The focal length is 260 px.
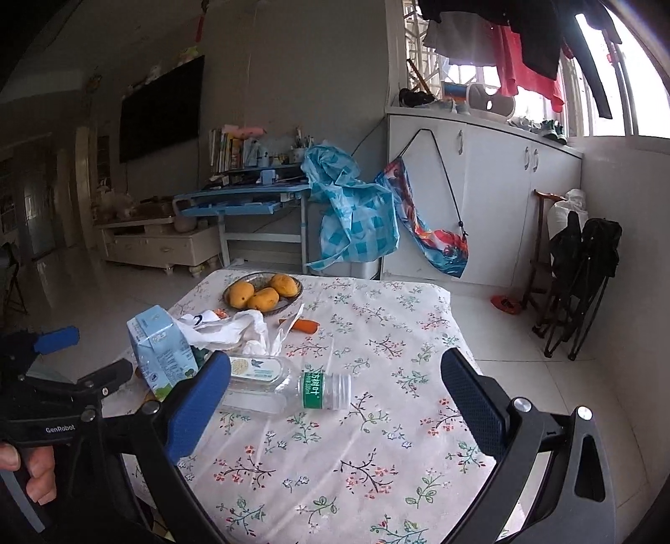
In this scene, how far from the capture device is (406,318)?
40.9 centimetres

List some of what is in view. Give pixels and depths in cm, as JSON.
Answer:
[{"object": "cream TV stand", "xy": [155, 247], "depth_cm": 149.7}, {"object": "dark television", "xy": [161, 107], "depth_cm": 135.1}]

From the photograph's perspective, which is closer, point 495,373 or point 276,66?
point 495,373

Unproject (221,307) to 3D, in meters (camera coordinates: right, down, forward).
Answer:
(-0.206, 0.047, 0.434)

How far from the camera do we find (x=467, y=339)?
1.023m

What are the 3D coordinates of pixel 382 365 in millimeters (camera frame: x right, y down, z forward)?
(61, 107, 314)

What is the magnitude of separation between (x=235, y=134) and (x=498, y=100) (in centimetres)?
163.7

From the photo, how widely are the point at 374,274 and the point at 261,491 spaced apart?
4.313 ft

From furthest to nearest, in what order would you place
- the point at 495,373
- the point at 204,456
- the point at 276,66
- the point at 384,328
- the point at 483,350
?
the point at 276,66
the point at 483,350
the point at 495,373
the point at 384,328
the point at 204,456

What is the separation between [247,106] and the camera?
1340 mm

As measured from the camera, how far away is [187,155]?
5.105ft

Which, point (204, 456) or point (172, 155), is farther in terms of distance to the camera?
point (172, 155)

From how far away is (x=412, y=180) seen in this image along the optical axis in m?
1.180

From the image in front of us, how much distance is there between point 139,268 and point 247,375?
7.078ft

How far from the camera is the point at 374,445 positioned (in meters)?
0.206

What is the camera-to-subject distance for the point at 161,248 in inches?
58.43

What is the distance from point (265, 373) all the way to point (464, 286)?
1.338m

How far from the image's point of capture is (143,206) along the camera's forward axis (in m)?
1.577
